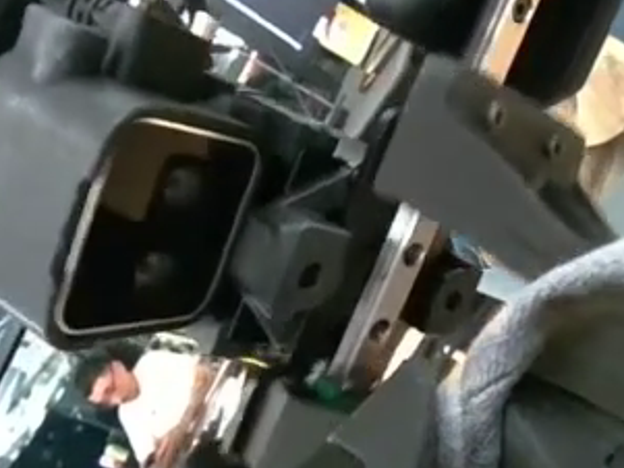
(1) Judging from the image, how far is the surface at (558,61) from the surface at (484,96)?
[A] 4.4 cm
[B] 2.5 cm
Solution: A
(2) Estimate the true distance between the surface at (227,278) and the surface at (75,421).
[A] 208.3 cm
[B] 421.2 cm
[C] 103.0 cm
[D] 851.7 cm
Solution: B
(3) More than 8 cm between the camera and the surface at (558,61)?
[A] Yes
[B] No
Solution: A
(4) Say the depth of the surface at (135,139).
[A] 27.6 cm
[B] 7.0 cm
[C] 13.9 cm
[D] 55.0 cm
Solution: C
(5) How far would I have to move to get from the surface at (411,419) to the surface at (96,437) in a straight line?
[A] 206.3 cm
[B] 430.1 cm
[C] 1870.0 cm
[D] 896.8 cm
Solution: B
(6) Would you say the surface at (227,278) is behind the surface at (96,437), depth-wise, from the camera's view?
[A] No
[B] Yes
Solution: A
